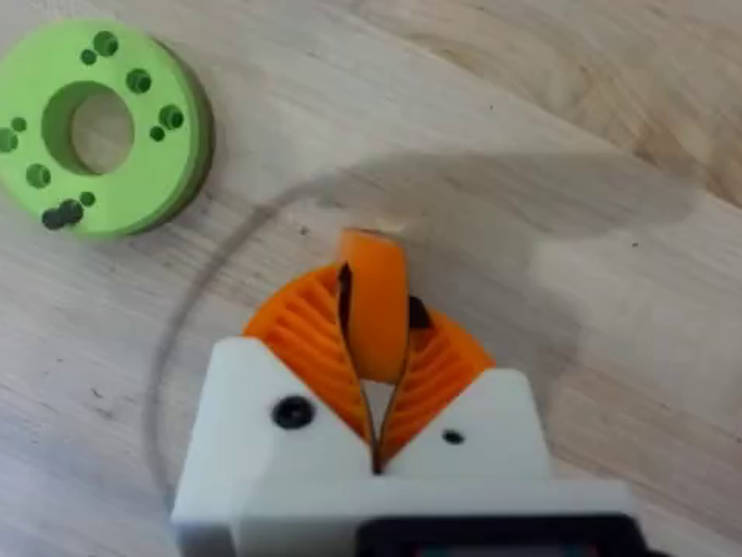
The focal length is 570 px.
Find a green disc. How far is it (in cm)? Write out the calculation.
Pixel: (79, 59)
Edge pixels: (15, 48), (176, 210)
Apparent size = sqrt((176 - 15)^2 + (210 - 48)^2) = 228 px
Actual size: about 8.9 cm
Depth = focal length * actual size / apparent size = 570 * 8.9 / 228 = 22.2 cm
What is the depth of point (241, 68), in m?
0.243
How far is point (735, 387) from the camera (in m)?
0.258
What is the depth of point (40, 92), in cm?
22.6
